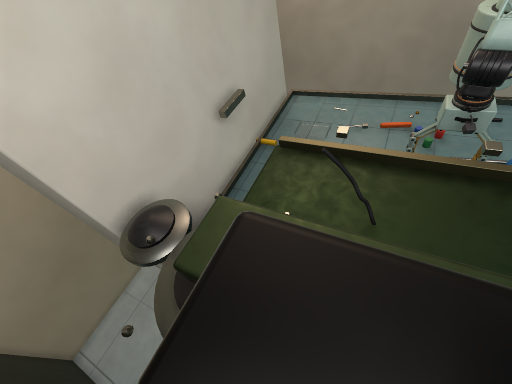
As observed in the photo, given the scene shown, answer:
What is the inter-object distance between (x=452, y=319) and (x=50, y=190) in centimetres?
70.3

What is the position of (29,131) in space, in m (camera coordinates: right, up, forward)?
(-0.424, 0.113, 0.435)

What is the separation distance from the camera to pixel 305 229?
0.854ft

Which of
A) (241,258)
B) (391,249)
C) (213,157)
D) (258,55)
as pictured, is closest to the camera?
(241,258)

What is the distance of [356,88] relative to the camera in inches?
95.10

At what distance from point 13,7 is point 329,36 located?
7.804 feet

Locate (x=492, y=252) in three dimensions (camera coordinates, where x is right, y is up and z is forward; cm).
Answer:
(50.1, -12.8, 49.2)

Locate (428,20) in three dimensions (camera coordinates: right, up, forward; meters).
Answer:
(1.330, 1.322, 1.793)

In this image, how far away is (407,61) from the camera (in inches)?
80.68

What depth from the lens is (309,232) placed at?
25.6cm

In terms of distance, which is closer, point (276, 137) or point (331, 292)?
point (331, 292)

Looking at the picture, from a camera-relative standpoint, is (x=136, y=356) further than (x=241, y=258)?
Yes

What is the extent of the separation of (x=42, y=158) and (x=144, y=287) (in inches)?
58.16

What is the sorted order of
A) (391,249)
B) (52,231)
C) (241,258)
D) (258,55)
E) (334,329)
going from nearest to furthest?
(334,329) < (241,258) < (391,249) < (258,55) < (52,231)

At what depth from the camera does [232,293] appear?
9.07 inches

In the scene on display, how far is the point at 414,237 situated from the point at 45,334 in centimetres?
184.6

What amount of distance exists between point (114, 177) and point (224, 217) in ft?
1.102

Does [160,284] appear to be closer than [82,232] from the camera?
Yes

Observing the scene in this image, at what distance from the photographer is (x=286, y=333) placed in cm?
19.9

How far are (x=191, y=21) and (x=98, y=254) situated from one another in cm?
142.4

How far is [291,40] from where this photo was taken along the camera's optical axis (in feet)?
7.670

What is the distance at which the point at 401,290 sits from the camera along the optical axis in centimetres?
20.1

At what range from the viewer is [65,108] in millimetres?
475
